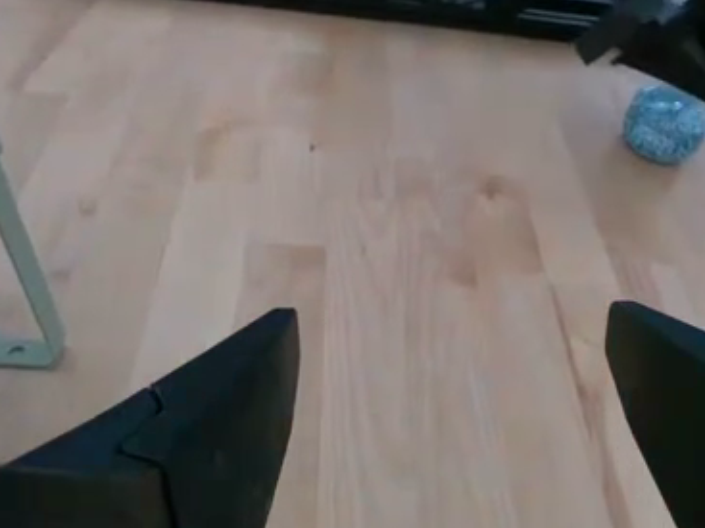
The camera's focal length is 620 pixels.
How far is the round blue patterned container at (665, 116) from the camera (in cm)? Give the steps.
Real span ~ 5.9 cm
Edges: (630, 108), (700, 143)
Span in pixels = sqrt((700 - 630)**2 + (143 - 108)**2) = 78 px
Depth = focal length * real span / span in pixels = 620 * 5.9 / 78 = 46.9 cm
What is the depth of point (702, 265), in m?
0.42
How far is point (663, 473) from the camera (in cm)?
8.9
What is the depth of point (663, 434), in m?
0.09
